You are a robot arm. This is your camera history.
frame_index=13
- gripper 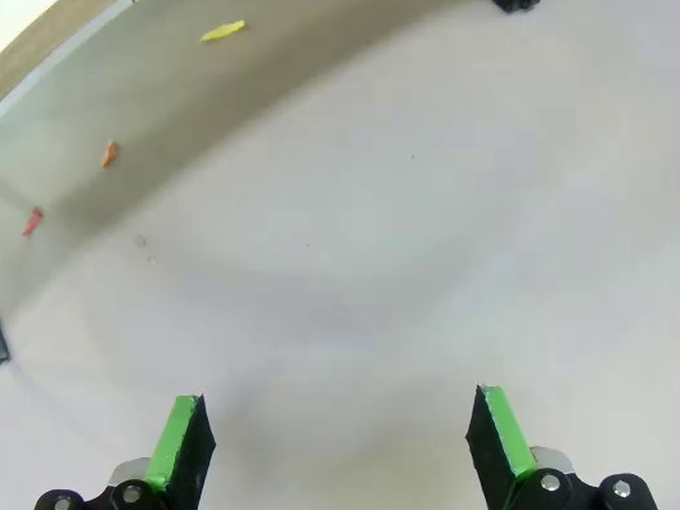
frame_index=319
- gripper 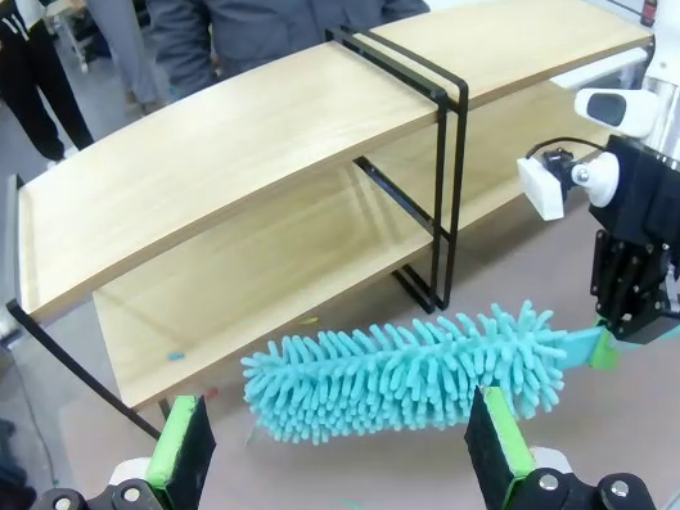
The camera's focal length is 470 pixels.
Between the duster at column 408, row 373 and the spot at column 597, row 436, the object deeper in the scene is the spot at column 597, row 436.
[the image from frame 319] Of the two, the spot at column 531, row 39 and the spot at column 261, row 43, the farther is the spot at column 261, row 43.
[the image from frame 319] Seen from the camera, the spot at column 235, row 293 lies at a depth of 53.4 centimeters.
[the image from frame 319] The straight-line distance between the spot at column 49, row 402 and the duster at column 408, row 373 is 180.5 centimeters.
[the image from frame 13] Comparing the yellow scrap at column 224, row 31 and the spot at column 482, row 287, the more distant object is the yellow scrap at column 224, row 31.
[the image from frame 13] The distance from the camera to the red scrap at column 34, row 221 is 27.3 centimeters.
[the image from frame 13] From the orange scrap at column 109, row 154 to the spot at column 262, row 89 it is 10.8 centimeters.
